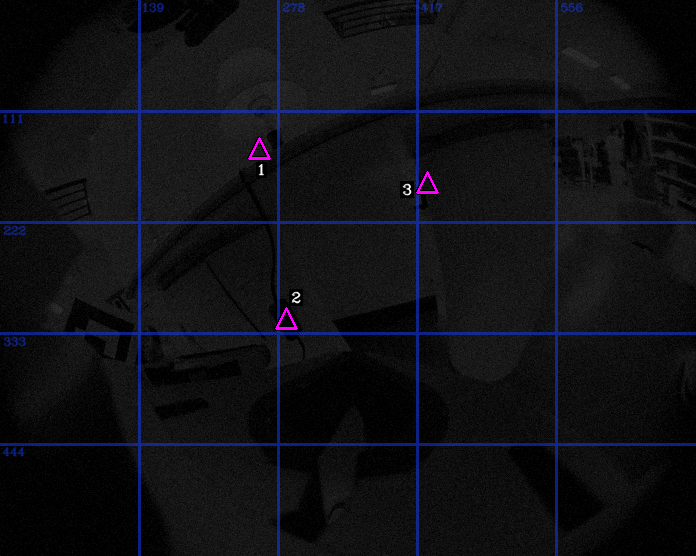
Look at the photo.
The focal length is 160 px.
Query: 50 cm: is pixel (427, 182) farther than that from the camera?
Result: No.
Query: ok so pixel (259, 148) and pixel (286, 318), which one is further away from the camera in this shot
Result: Pixel (259, 148).
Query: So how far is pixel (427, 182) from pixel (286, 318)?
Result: About 35.2 cm.
